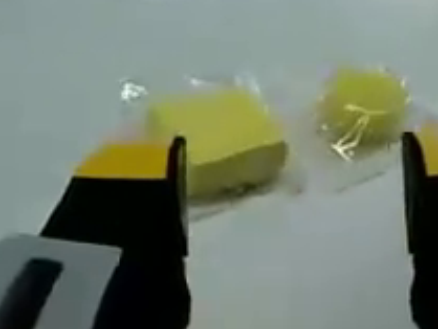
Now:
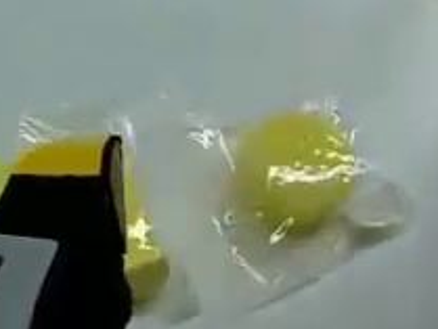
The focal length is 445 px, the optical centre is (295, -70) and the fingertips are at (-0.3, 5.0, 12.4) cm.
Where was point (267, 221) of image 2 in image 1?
[348, 129]
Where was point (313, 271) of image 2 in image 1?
[382, 167]
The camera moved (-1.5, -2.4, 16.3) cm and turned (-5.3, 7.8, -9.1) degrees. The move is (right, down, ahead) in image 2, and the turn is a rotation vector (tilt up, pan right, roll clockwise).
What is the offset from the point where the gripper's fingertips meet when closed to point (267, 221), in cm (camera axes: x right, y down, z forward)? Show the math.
Same point in image 1: (348, 129)
Lens distortion: too large to triangulate
Depth ~ 22.4 cm
Right of the camera ~ -1.7 cm
Down from the camera ~ 17.3 cm
From the fingertips = (right, down, depth) - fingertips = (-1.7, 17.3, 22.4) - (-0.3, 5.0, 12.4) = (-1.4, 12.3, 10.0) cm
Would the fingertips close on that exact spot? no
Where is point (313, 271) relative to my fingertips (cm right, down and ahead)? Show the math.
Same point in image 1: (382, 167)
Lens distortion: too large to triangulate
Depth ~ 21.0 cm
Right of the camera ~ 1.0 cm
Down from the camera ~ 20.5 cm
From the fingertips = (right, down, depth) - fingertips = (1.0, 20.5, 21.0) - (-0.3, 5.0, 12.4) = (1.3, 15.5, 8.6) cm
Would the fingertips close on that exact spot? no
